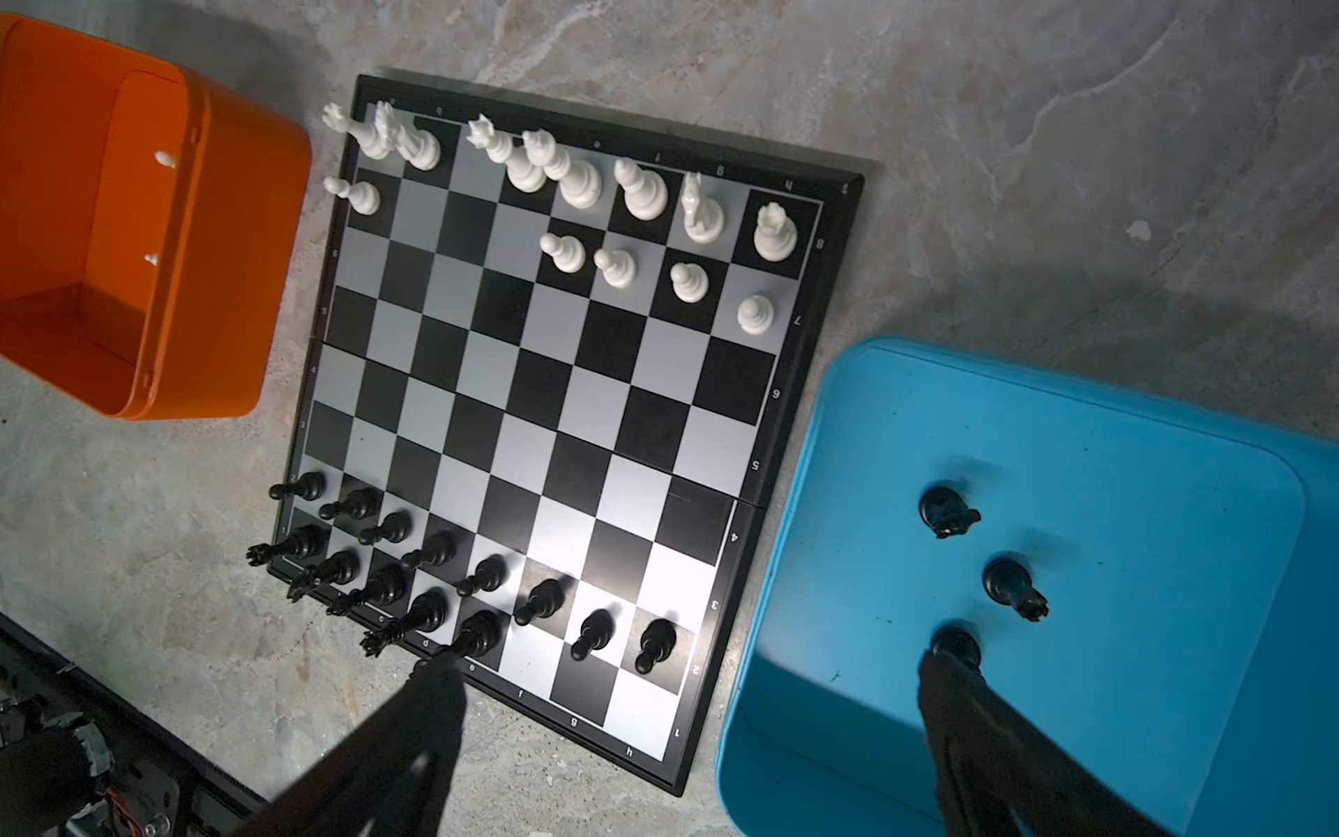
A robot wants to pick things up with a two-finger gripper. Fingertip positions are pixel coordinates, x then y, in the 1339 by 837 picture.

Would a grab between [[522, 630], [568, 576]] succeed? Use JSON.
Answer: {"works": true}

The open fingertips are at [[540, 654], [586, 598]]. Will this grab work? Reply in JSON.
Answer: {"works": false, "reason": "slips"}

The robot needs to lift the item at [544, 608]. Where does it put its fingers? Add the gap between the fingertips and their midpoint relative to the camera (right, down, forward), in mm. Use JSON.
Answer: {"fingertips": [[513, 633], [573, 566]], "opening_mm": 49, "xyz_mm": [-73, 89, 236]}

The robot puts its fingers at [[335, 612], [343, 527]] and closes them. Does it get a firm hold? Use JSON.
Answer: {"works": true}

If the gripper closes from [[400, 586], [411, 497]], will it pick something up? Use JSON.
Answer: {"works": false, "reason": "misses"}

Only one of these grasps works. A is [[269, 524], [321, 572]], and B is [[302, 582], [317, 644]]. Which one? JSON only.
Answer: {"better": "A", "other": "misses"}

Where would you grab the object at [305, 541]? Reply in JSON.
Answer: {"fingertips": [[292, 513], [306, 576]]}

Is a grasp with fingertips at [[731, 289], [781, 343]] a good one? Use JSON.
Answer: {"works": true}

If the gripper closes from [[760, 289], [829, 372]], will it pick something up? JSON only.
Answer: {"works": false, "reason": "slips"}

